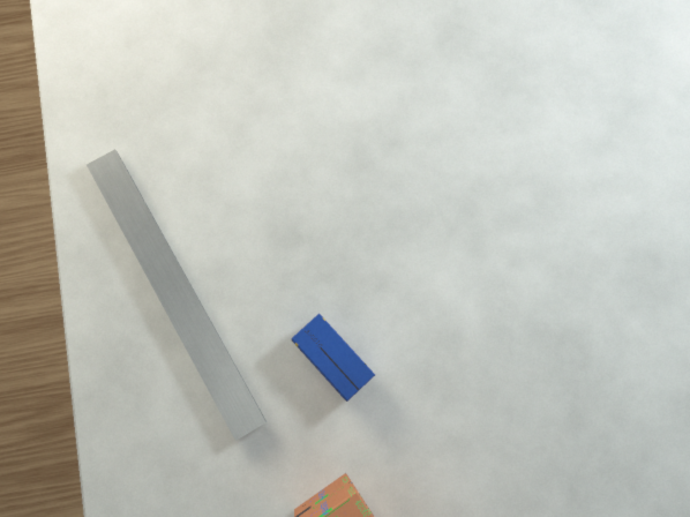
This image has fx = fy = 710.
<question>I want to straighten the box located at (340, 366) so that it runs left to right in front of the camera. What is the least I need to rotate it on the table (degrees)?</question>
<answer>47</answer>
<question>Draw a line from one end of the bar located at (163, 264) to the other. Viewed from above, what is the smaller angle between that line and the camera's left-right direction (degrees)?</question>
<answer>59</answer>
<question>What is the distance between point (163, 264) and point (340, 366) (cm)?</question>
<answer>15</answer>
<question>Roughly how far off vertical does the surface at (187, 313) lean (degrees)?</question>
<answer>90</answer>
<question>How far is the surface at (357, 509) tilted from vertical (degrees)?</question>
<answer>90</answer>
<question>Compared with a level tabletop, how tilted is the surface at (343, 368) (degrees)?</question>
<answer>0</answer>
